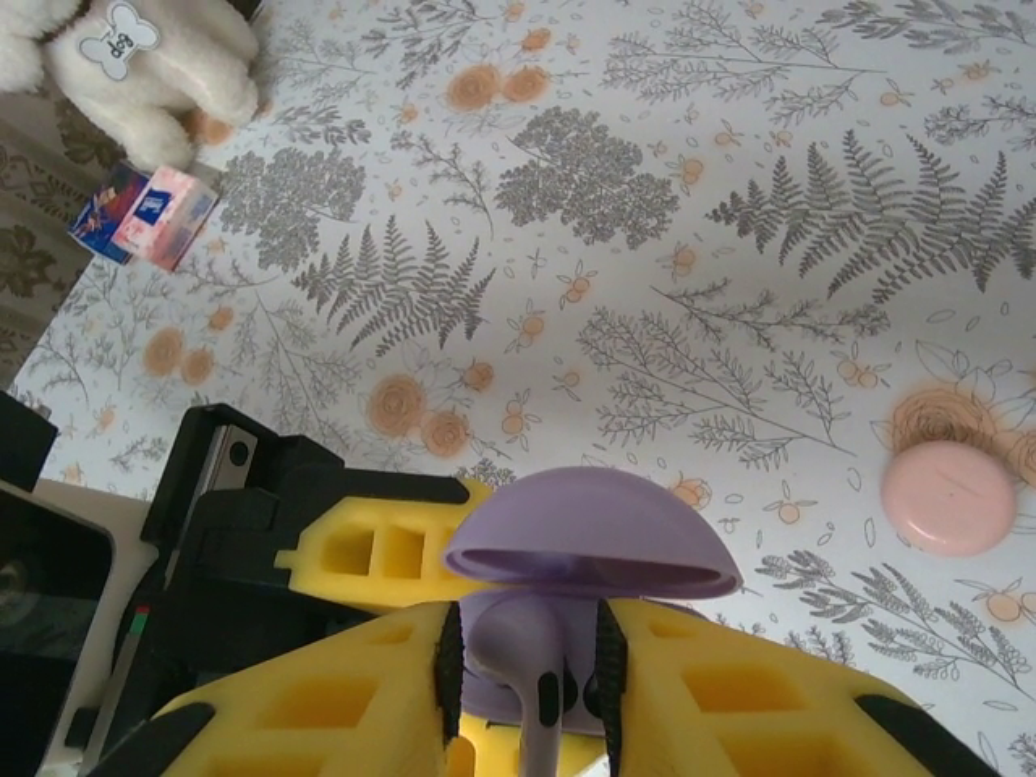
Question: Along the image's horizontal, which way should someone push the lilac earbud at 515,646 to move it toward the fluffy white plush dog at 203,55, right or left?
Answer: left

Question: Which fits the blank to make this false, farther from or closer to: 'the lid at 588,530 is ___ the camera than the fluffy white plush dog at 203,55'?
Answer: farther from

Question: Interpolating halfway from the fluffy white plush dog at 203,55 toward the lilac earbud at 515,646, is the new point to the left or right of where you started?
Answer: right

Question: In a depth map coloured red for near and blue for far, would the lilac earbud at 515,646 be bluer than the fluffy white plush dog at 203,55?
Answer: no

